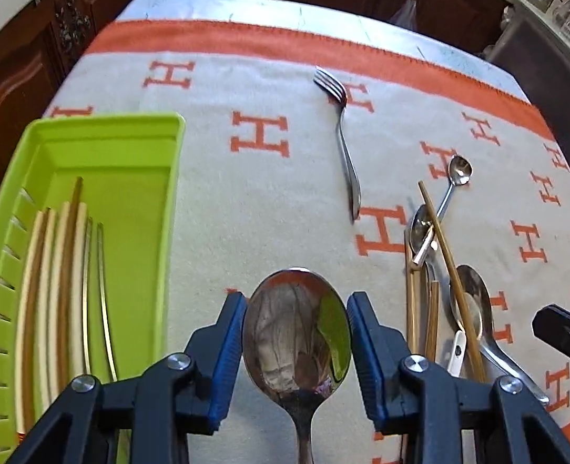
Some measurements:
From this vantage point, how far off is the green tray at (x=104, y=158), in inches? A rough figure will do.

8 inches

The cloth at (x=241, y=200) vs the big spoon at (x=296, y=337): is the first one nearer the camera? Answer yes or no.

No

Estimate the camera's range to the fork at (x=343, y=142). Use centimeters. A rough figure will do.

26 centimeters

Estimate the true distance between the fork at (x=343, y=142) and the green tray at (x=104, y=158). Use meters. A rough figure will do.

0.19 meters

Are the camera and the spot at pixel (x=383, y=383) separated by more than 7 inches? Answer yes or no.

No

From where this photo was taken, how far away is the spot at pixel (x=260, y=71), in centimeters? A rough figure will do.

29 centimeters

